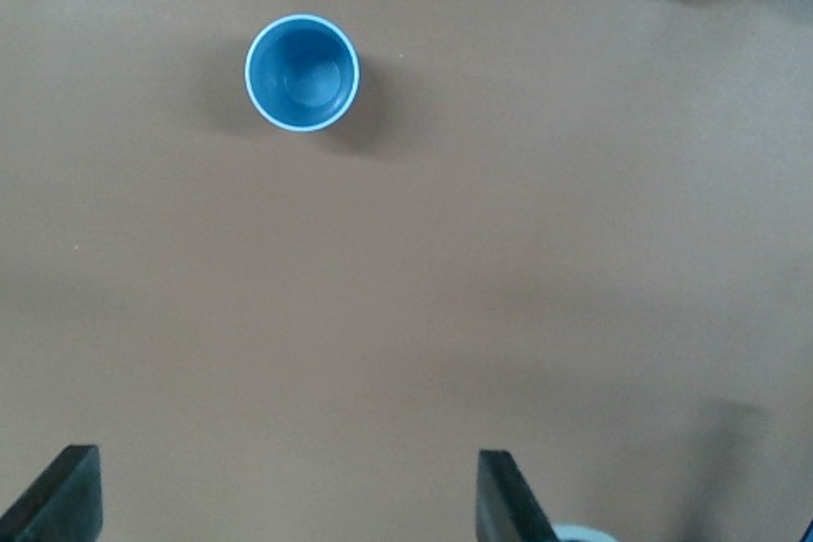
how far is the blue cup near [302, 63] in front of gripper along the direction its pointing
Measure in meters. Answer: 0.395 m.
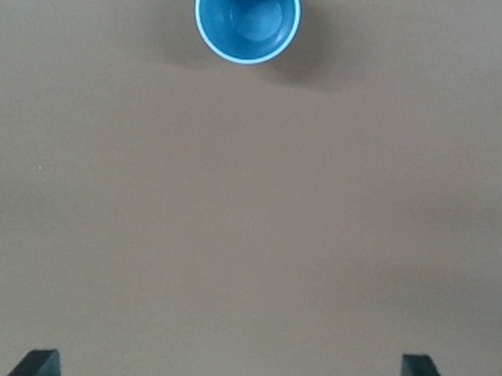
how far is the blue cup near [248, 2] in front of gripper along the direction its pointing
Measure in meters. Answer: 0.388 m.
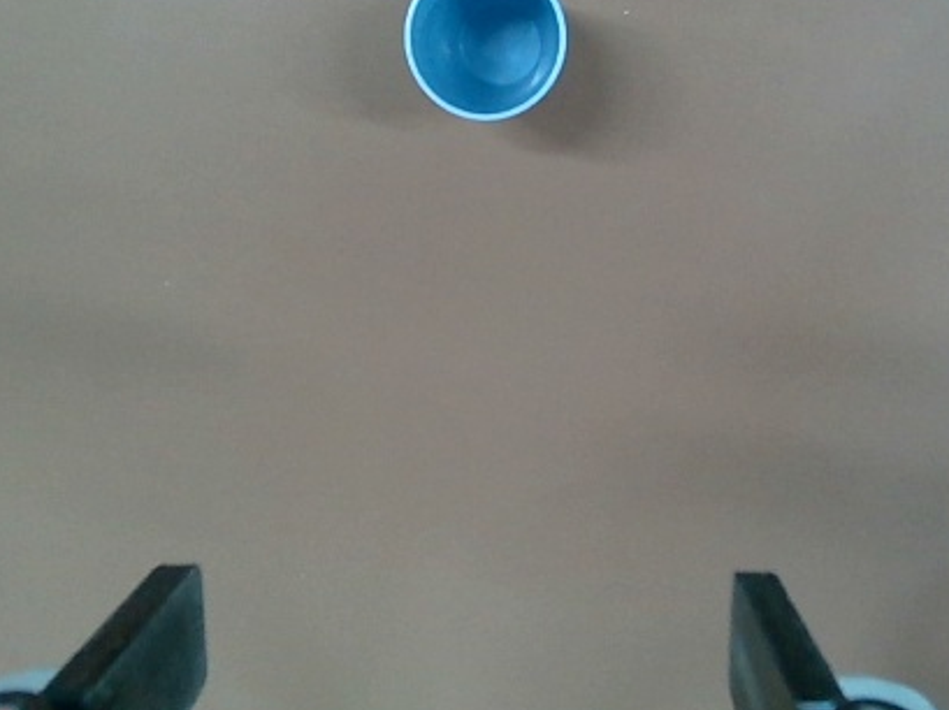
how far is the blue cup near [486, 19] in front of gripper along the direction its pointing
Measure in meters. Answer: 0.387 m.
